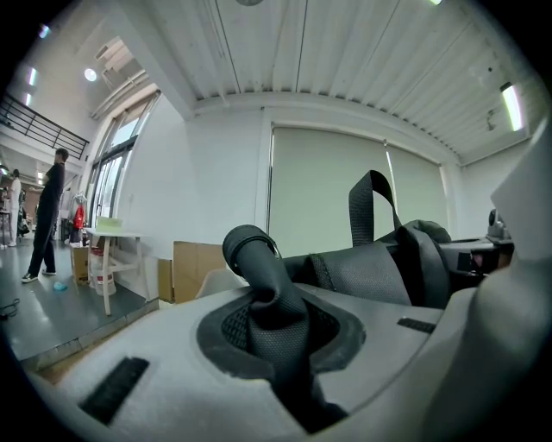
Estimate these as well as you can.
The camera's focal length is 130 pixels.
Q: Does the spot at pixel (193, 294) or the spot at pixel (294, 111) sit farther from the camera?
A: The spot at pixel (294, 111).
Q: I need to know if the spot at pixel (384, 223) is closer than 100 cm to the camera. Reply YES or NO.
A: NO.
Q: Find the distance between the spot at pixel (200, 118) and the camera.
A: About 177 cm.
Q: Is the spot at pixel (278, 142) in excess of 300 cm from the lens? Reply YES or NO.
A: NO.
Q: distance from camera to the spot at pixel (281, 119)?
A: About 186 cm.
Q: Does the spot at pixel (287, 243) fall at a range of less than 100 cm from the camera? Reply YES or NO.
A: NO.
